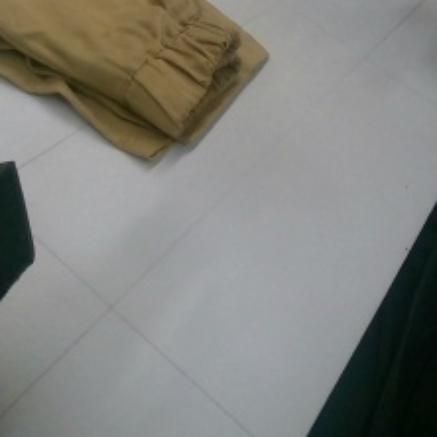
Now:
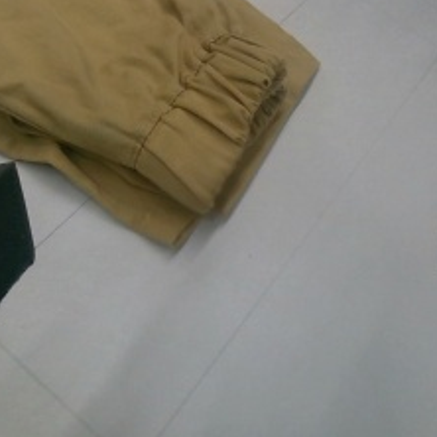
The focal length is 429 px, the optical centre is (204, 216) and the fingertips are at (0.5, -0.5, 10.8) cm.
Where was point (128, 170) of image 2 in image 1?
[119, 104]
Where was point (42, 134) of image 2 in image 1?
[53, 73]
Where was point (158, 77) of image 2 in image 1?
[145, 41]
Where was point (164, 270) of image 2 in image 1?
[142, 176]
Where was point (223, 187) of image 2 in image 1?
[190, 123]
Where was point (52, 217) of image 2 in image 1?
[56, 134]
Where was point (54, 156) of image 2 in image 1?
[62, 88]
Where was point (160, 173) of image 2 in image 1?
[144, 99]
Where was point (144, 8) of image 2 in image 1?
[136, 2]
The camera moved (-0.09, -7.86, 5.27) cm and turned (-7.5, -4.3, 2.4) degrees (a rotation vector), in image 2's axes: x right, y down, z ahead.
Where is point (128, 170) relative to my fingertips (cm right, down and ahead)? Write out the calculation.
In image 1: (119, 104)
Lens distortion: small
Without the rotation = (119, 104) rotated by (7.5, 4.3, -2.4) degrees = (143, 47)
Disparity in y = 47 − 170 = -123 px
Pixels from centre = 47 − 216 = -169 px
Depth = (focal length × move down − pixels from centre × move ahead) ÷ disparity = (429 × (-7.86) − (-169) × 5.27) ÷ (-123) = (-3371.94 − (-890.63)) ÷ (-123) = -2481.31 ÷ (-123) = 20.2 cm
Right of the camera = (x − centre x) × depth ÷ focal length = (128 − 204) × 20.2 ÷ 429 = -3.6 cm
Down from the camera = (y − centre y) × depth ÷ focal length = (170 − 216) × 20.2 ÷ 429 = -2.2 cm
Offset = (right, down, depth) − fingertips = (-3.6, -2.2, 20.2) − (0.5, -0.5, 10.8) = (-4.1, -1.7, 9.4) cm
If I closed now, would that point be between the fingertips? no
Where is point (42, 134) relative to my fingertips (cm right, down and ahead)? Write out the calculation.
In image 1: (53, 73)
Lens distortion: small
Without the rotation = (53, 73) rotated by (7.5, 4.3, -2.4) degrees = (74, 18)
Disparity in y = 18 − 134 = -116 px
Pixels from centre = 18 − 216 = -198 px
Depth = (focal length × move down − pixels from centre × move ahead) ÷ disparity = (429 × (-7.86) − (-198) × 5.27) ÷ (-116) = (-3371.94 − (-1043.46)) ÷ (-116) = -2328.48 ÷ (-116) = 20.1 cm
Right of the camera = (x − centre x) × depth ÷ focal length = (42 − 204) × 20.1 ÷ 429 = -7.6 cm
Down from the camera = (y − centre y) × depth ÷ focal length = (134 − 216) × 20.1 ÷ 429 = -3.8 cm
Offset = (right, down, depth) − fingertips = (-7.6, -3.8, 20.1) − (0.5, -0.5, 10.8) = (-8.1, -3.3, 9.3) cm
If I closed now, would that point be between the fingertips? no
